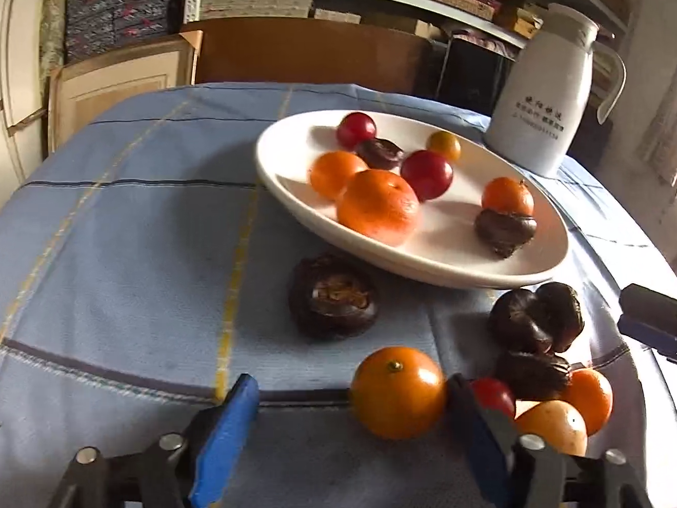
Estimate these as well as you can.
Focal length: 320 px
distance from the white oval plate located at (533, 265) to the dark round fruit located at (334, 301)? (in m) Digits only. Answer: 0.148
Any idea how far the white jug located at (541, 111) is from the orange fruit located at (549, 414)? (in m) Digits only. Answer: 0.440
How far does the camera sit from the orange fruit located at (549, 414)? (in m) Digits only. Answer: 0.109
teleop here, will the dark round fruit located at (334, 301) fit between the pads at 0.068 m open? (yes/no) Answer: yes
Please tell me the depth of the white jug as seen from the camera. (in m) Digits only. Answer: 0.337
